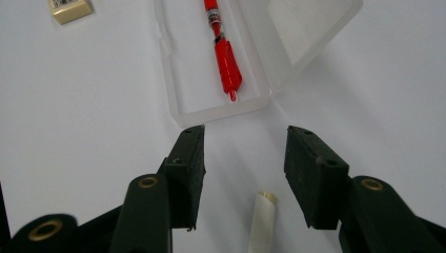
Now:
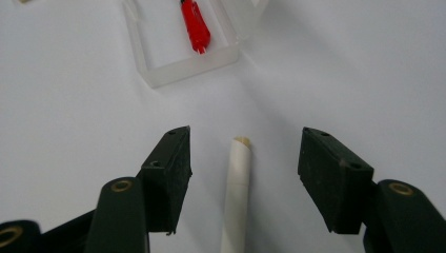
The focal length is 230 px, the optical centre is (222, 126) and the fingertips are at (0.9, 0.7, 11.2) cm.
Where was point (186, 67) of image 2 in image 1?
[216, 112]
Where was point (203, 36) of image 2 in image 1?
[235, 80]
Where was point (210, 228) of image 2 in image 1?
out of view
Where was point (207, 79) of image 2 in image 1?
[235, 124]
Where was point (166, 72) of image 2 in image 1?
[197, 115]
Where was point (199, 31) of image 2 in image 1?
[231, 74]
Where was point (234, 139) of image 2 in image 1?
[259, 193]
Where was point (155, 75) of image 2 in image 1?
[185, 118]
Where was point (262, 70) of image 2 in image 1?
[290, 119]
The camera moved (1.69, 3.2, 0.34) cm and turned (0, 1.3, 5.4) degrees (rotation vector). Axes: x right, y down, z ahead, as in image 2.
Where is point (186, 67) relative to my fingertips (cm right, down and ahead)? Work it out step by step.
Same point in image 1: (216, 112)
Lens distortion: small
Corrected for the turn = (216, 112) rotated by (0, -1.3, -5.4) degrees = (209, 113)
Parallax in y = 113 − 67 = 46 px
Pixels from centre = 113 − 126 = -13 px
Depth = (focal length × move down − pixels from centre × move ahead) ÷ parallax = (230 × 3.2 − (-13) × 0.34) ÷ 46 = (736 − (-4.42)) ÷ 46 = 740.42 ÷ 46 = 16.1 cm
Right of the camera = (x − centre x) × depth ÷ focal length = (186 − 222) × 16.1 ÷ 230 = -2.5 cm
Down from the camera = (y − centre y) × depth ÷ focal length = (67 − 126) × 16.1 ÷ 230 = -4.1 cm
Offset = (right, down, depth) − fingertips = (-2.5, -4.1, 16.1) − (0.9, 0.7, 11.2) = (-3.4, -4.8, 4.9) cm
If I closed now, would that point be between the fingertips? no
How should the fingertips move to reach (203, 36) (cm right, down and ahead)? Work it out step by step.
Same point in image 1: (235, 80)
Lens distortion: small
Corrected for the turn = (235, 80) rotated by (0, -1.3, -5.4) degrees = (225, 79)
Parallax in y = 79 − 36 = 43 px
Pixels from centre = 79 − 126 = -47 px
Depth = (focal length × move down − pixels from centre × move ahead) ÷ parallax = (230 × 3.2 − (-47) × 0.34) ÷ 43 = (736 − (-15.98)) ÷ 43 = 751.98 ÷ 43 = 17.5 cm
Right of the camera = (x − centre x) × depth ÷ focal length = (203 − 222) × 17.5 ÷ 230 = -1.4 cm
Down from the camera = (y − centre y) × depth ÷ focal length = (36 − 126) × 17.5 ÷ 230 = -6.8 cm
Offset = (right, down, depth) − fingertips = (-1.4, -6.8, 17.5) − (0.9, 0.7, 11.2) = (-2.3, -7.5, 6.3) cm
If I closed now, would that point be between the fingertips? no
